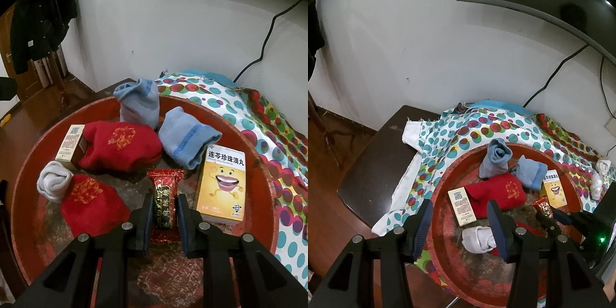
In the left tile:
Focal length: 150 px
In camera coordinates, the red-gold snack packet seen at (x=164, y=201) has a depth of 106 millimetres.
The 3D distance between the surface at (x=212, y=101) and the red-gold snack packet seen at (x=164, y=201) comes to 198 millimetres.
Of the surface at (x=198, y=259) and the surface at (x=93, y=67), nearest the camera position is the surface at (x=198, y=259).
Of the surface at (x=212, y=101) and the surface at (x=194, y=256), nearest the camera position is the surface at (x=194, y=256).
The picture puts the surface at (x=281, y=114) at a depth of 225 millimetres.
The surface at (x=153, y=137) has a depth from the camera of 161 millimetres.
